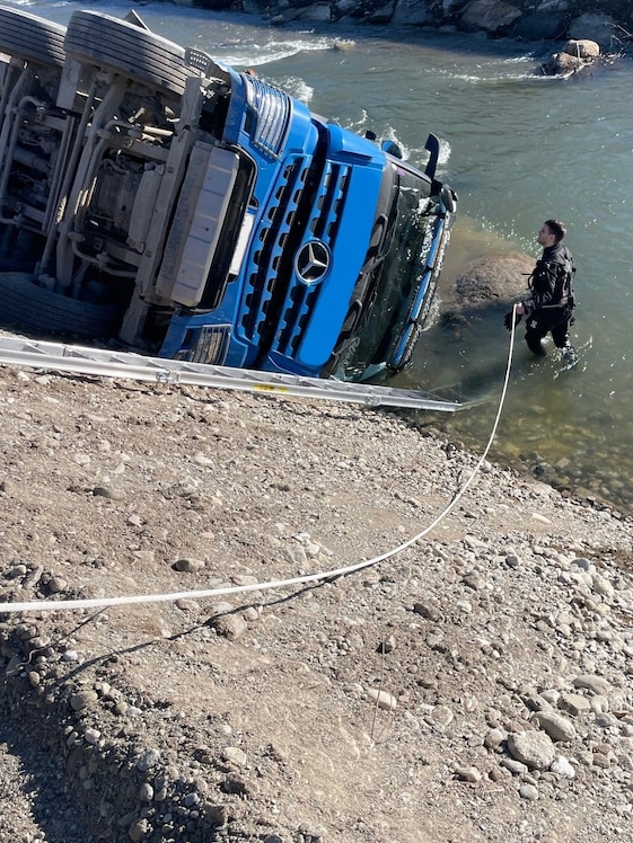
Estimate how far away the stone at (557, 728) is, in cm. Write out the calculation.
Opposite edges: (541, 710), (571, 741)
Actual size ≈ 25.8 cm
Size in pixels = sqrt((571 - 541)^2 + (741 - 710)^2) = 43 px
Focal length ≈ 860 px
Depth = focal length * actual size / size in pixels = 860 * 25.8 / 43 = 516.0 cm
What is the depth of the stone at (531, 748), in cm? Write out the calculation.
Opposite edges: (507, 750), (555, 750)
Actual size ≈ 28.0 cm
Size in pixels = 555 - 507 = 48 px
Depth = focal length * actual size / size in pixels = 860 * 28.0 / 48 = 501.7 cm
